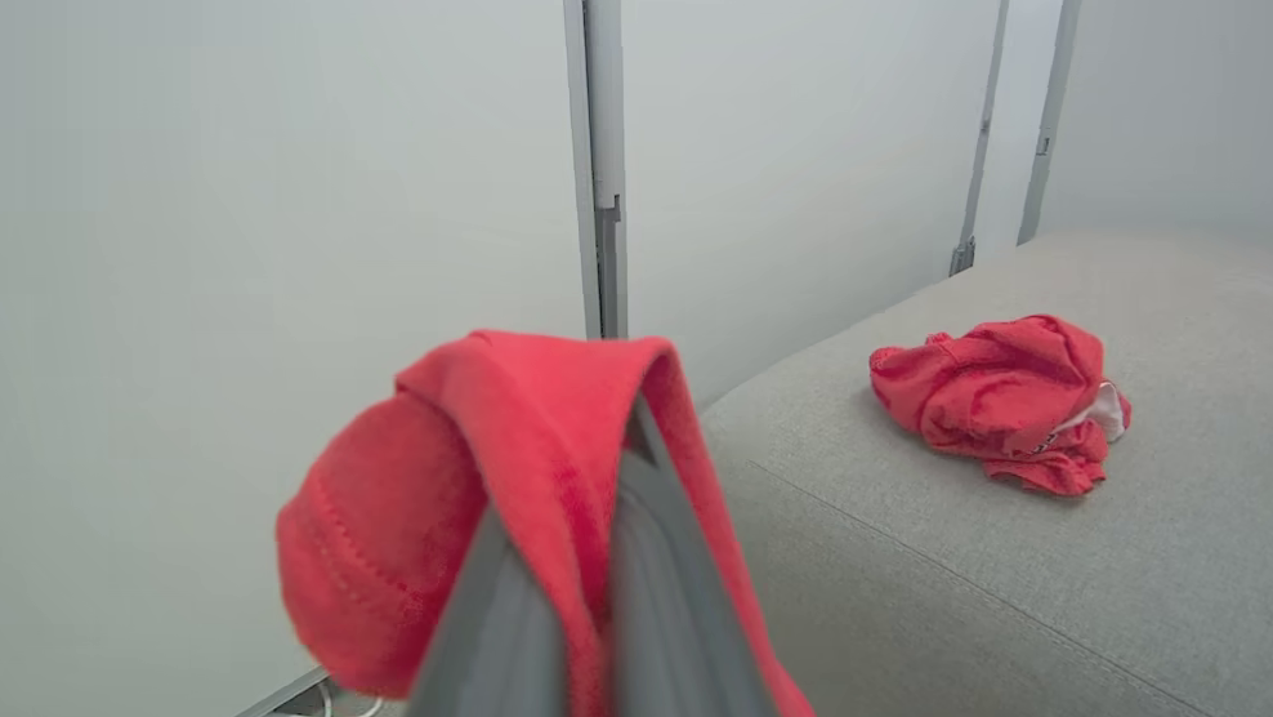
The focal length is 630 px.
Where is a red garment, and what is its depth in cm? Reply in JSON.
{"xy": [996, 397], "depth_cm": 45.2}
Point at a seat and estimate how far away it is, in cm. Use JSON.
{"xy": [1130, 579], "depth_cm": 37.7}
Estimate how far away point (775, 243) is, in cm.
103.3
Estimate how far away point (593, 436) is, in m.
0.078
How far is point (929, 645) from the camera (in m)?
0.419
